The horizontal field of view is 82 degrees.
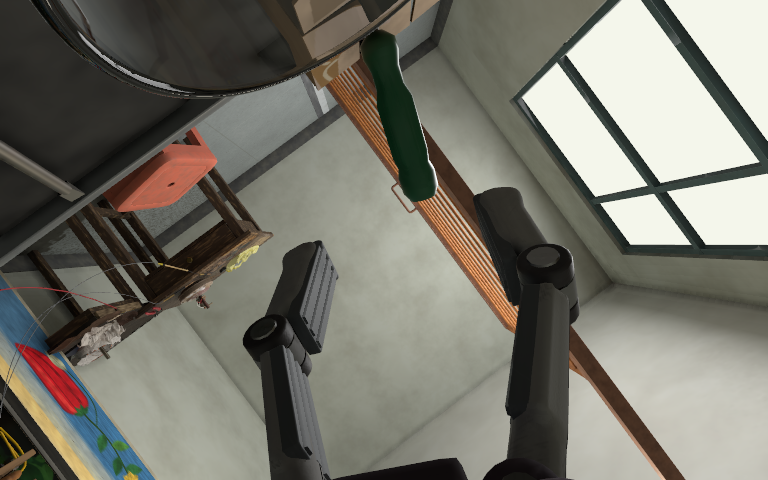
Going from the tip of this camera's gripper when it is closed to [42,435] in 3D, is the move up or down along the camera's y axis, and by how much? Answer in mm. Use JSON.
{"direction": "down", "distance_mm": 646}

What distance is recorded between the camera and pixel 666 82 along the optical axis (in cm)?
199.1

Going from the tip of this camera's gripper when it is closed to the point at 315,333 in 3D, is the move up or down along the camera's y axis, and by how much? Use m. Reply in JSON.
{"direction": "down", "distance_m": 0.019}

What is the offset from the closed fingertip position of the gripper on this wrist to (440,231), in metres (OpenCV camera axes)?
(0.272, -0.048, 2.036)

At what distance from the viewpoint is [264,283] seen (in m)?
3.596

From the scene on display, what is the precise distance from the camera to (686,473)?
172.9cm

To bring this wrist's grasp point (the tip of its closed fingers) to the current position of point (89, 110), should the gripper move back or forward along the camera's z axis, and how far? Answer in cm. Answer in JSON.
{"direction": "forward", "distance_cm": 7.7}

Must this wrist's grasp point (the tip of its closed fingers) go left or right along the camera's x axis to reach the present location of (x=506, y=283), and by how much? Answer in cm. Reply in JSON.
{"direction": "right", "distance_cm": 2.4}

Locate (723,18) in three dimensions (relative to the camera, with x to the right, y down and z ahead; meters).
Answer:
(1.226, -0.800, 1.590)

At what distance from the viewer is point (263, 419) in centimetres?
358.6

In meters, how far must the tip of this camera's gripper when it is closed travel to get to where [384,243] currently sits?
3.497

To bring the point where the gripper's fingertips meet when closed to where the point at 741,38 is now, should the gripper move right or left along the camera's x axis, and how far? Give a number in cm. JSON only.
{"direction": "right", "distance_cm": 127.8}

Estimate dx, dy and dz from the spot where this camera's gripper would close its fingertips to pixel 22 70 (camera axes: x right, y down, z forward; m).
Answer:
(-0.140, -0.069, 0.034)

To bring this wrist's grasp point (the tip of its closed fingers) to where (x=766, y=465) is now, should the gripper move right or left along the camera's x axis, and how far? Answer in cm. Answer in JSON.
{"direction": "right", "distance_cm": 134.6}

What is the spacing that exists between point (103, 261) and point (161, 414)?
104.7cm

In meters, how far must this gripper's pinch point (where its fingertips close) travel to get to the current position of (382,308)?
3.536

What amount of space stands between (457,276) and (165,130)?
11.433ft

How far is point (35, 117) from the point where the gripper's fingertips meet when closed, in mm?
175

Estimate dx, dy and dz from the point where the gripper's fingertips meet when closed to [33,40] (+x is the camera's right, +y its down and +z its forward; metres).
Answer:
(-0.129, -0.077, 0.026)

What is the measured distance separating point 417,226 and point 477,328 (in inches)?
38.55
